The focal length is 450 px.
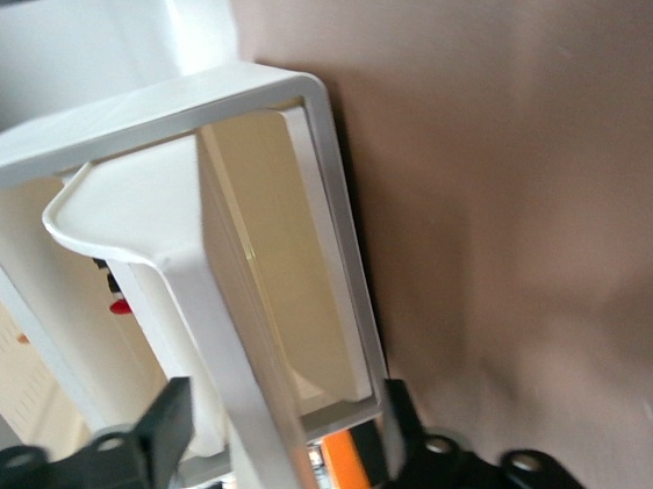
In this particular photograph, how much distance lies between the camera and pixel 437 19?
141 millimetres

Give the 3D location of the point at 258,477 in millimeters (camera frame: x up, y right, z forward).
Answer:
(-77, -22, 147)

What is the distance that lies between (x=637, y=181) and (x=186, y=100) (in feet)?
0.83

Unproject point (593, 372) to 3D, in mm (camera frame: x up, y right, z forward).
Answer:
(-34, 70, 120)

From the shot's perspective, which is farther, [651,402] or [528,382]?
[528,382]

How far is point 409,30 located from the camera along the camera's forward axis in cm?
16.1

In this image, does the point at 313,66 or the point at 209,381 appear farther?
the point at 209,381

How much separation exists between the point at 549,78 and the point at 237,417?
12.4cm

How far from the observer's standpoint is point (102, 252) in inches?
5.19

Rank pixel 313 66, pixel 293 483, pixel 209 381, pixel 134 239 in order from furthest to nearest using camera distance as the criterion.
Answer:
pixel 209 381, pixel 313 66, pixel 293 483, pixel 134 239

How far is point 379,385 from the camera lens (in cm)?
37.7

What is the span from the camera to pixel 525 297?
0.462ft

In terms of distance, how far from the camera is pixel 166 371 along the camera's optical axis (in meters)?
0.32

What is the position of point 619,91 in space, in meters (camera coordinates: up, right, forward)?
(0.030, 0.057, 0.088)

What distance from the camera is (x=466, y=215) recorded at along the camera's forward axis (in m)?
0.16

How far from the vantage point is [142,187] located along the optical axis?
0.600 ft

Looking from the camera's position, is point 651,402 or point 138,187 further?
point 138,187

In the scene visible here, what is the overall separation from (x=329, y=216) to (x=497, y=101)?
7.20 inches

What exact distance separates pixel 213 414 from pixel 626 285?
32.6cm

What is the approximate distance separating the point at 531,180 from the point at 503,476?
0.07m

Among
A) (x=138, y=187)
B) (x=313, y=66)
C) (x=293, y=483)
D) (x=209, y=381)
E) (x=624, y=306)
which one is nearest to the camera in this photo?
(x=624, y=306)

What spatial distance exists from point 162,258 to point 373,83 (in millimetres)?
140

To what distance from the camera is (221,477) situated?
0.37 metres
